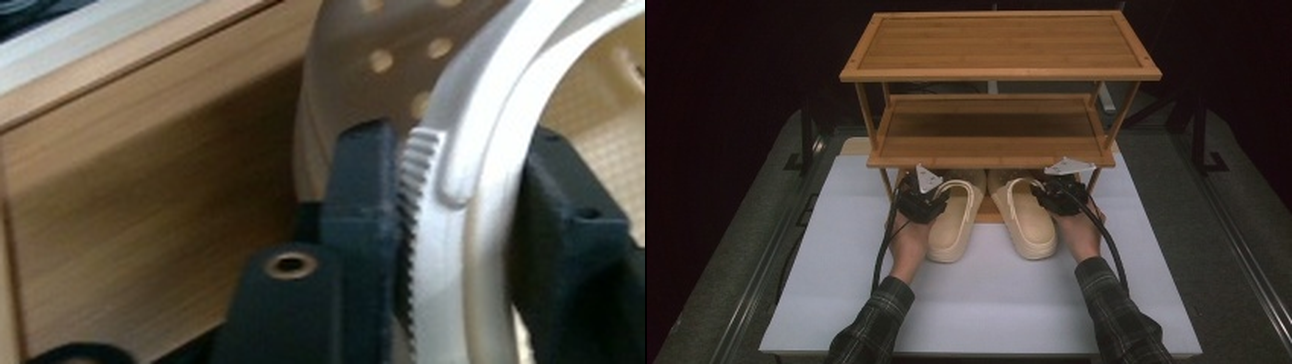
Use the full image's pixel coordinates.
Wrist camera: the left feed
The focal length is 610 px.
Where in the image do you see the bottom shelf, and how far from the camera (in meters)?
(151, 159), 0.235 meters

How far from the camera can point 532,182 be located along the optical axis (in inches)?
3.07

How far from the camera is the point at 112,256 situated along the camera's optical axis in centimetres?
21.4

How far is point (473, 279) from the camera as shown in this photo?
7.8 cm

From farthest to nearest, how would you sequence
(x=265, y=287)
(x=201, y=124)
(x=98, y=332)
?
1. (x=201, y=124)
2. (x=98, y=332)
3. (x=265, y=287)

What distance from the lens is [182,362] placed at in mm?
66

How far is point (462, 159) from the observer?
0.078 metres

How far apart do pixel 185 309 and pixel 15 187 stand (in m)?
0.097

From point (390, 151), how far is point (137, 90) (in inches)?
7.60

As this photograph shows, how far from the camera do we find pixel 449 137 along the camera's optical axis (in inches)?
3.14

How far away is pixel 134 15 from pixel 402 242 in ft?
0.972

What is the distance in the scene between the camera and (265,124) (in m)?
0.232

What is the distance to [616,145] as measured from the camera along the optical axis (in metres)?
0.157

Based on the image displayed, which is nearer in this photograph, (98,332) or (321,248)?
(321,248)

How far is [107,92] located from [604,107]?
0.653 feet

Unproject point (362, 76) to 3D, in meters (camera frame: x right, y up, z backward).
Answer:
(0.009, 0.024, -0.138)

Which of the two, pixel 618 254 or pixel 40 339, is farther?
pixel 40 339

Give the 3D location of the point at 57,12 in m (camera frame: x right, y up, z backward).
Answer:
(-0.698, 0.453, -1.658)
